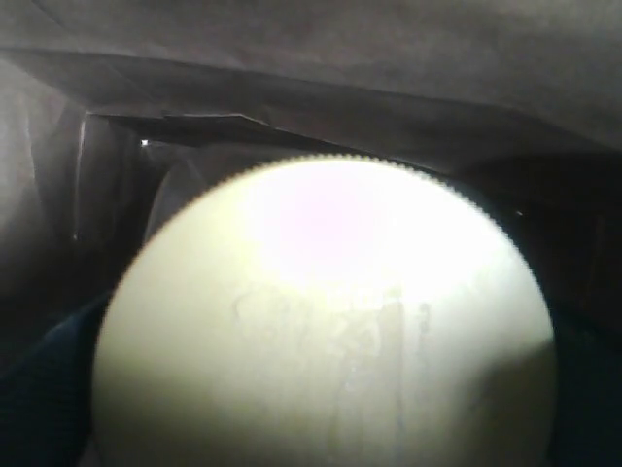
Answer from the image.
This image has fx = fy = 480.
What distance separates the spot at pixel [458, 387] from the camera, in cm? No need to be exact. approximately 8 centimeters
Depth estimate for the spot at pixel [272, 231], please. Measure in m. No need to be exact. approximately 0.08 meters
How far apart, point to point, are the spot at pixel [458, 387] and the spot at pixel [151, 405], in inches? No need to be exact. approximately 2 inches
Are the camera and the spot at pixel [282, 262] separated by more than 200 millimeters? no
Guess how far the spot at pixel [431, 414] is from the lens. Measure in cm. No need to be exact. approximately 8 centimeters
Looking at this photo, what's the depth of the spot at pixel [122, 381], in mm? approximately 78 millimeters
